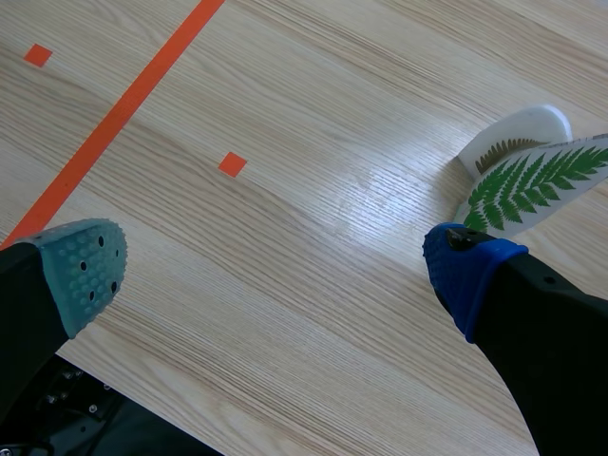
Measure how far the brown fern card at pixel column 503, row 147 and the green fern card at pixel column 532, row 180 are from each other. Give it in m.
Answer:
Approx. 0.058 metres
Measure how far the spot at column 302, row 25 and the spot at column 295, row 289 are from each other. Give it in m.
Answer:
Approx. 0.277 metres
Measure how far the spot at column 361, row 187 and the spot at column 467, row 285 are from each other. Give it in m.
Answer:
Approx. 0.260 metres
